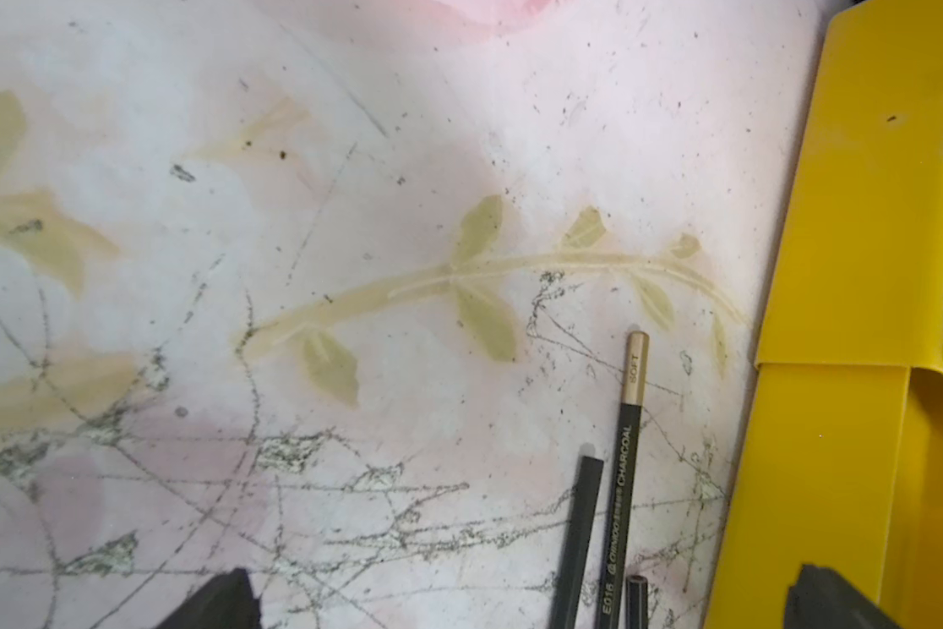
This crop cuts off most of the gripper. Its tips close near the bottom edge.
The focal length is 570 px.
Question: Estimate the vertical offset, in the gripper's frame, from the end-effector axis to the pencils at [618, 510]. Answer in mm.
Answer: down 66 millimeters

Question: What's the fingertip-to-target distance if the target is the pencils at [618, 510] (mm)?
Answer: 109 millimeters

